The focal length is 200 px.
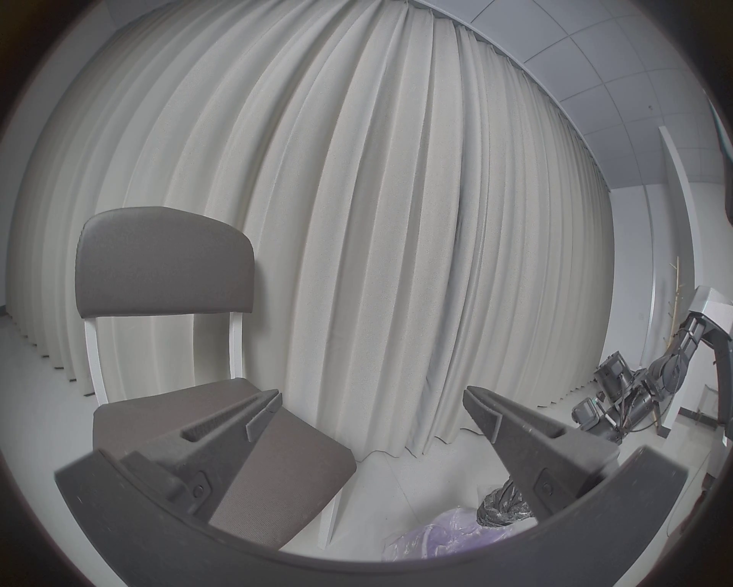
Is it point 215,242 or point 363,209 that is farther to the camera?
point 363,209

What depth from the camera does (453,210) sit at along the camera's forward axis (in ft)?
2.150

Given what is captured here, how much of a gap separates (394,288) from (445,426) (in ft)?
2.546

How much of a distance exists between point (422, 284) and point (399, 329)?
0.604 ft

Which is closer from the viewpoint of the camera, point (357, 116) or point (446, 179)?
point (357, 116)

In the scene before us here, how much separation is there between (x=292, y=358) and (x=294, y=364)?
2.4 cm

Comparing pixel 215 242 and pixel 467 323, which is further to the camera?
pixel 467 323

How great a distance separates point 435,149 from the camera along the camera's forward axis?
657 mm

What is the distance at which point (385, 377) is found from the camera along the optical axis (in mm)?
680

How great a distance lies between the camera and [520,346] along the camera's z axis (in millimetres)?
882

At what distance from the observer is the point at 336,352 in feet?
2.084

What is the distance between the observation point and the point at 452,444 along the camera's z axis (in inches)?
32.37

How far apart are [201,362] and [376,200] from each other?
0.783m

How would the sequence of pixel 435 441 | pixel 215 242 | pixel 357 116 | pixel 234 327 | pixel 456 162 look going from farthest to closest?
1. pixel 435 441
2. pixel 456 162
3. pixel 357 116
4. pixel 234 327
5. pixel 215 242

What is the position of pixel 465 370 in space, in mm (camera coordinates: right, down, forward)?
(454, 347, 816)

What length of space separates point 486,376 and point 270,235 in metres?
1.117

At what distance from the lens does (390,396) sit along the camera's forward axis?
720 mm

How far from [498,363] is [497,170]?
36.71 inches

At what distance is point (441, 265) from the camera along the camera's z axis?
0.671m

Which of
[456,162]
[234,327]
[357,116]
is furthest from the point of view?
[456,162]

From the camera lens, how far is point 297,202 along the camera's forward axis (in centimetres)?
55.6

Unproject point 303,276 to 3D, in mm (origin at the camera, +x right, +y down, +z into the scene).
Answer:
(-210, -61, 628)

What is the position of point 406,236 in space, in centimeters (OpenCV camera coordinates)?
(12.5, -18.8, 61.5)
